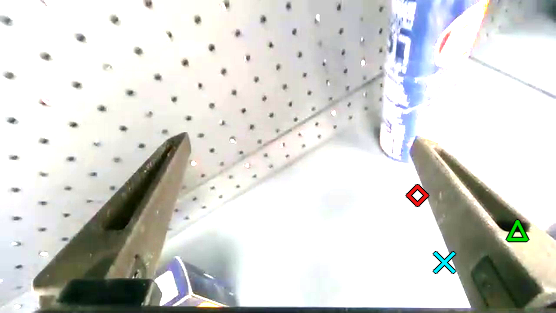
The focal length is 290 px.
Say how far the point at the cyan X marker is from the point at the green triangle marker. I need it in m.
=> The distance is about 0.214 m.
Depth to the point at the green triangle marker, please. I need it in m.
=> The depth is 0.083 m.
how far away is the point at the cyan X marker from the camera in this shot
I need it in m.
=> The camera is 0.266 m from the point at the cyan X marker.
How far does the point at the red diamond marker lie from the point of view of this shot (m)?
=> Somewhere near 0.304 m.
